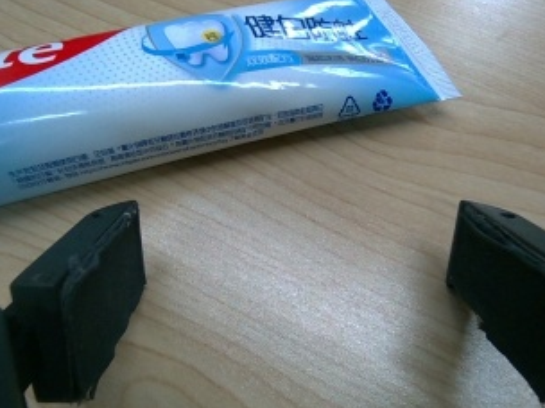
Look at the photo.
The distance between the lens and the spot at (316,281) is 104 mm.
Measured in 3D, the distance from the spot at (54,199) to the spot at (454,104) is 132 mm.
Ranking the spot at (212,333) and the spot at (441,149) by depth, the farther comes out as the spot at (441,149).
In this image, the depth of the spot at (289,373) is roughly 94 mm.
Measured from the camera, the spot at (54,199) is 114 mm away.
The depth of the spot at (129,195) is 115 mm.
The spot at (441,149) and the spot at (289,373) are 82 mm apart.
